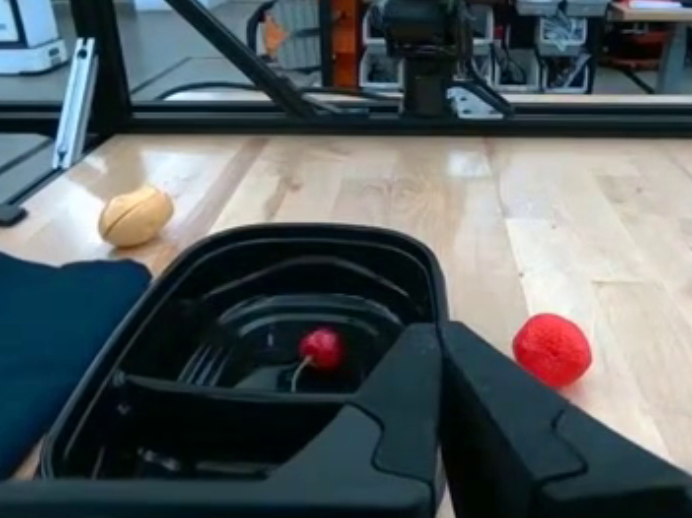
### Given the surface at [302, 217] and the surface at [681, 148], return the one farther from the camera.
the surface at [681, 148]

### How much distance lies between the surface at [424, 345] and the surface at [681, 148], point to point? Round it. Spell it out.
sixty-five centimetres

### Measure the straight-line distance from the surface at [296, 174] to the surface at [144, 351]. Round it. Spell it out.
thirty centimetres

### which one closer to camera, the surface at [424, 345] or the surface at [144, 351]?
the surface at [424, 345]

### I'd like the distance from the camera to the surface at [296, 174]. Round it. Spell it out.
sixty centimetres

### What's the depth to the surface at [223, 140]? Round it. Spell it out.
sixty-eight centimetres

